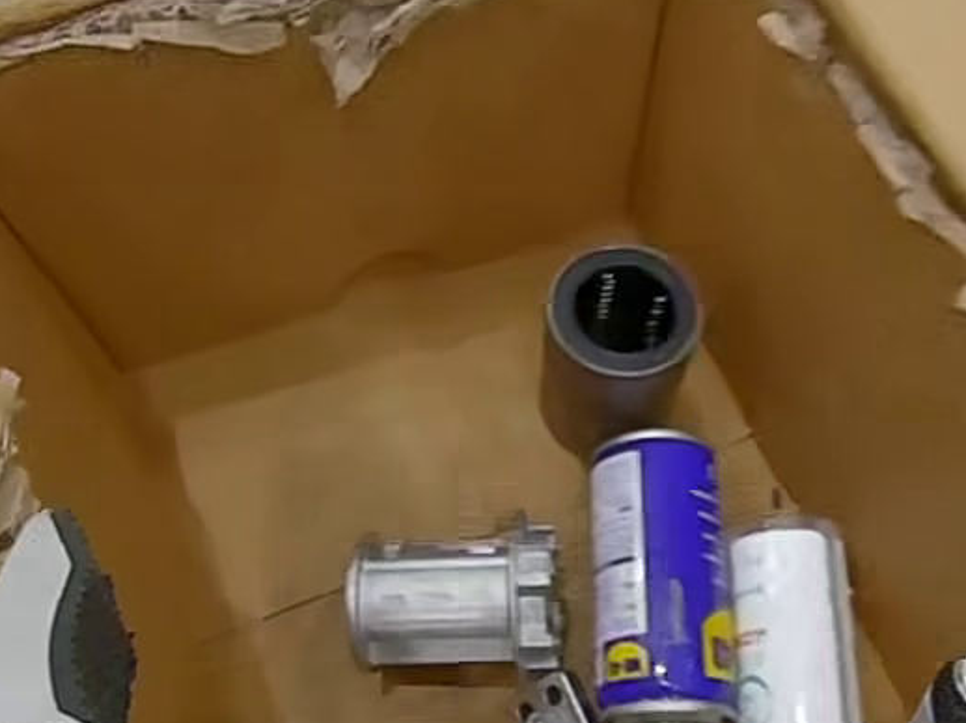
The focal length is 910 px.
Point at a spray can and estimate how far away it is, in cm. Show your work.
Pixel: (666, 627)
Endpoints: (595, 615), (731, 612)
Span in pixels = √((731 - 595)² + (615 - 612)²) = 136 px
Physical span ≈ 4.2 cm
Distance = focal length · physical span / span in pixels = 910 · 4.2 / 136 = 28.1 cm
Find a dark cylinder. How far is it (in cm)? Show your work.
Pixel: (625, 319)
Endpoints: (613, 435), (629, 246)
Span in pixels = √((629 - 613)² + (435 - 246)²) = 190 px
Physical span ≈ 6.5 cm
Distance = focal length · physical span / span in pixels = 910 · 6.5 / 190 = 31.1 cm
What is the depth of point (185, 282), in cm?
31.7
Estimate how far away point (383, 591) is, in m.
0.28
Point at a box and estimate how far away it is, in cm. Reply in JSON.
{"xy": [185, 245], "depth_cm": 30.2}
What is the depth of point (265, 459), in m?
0.34
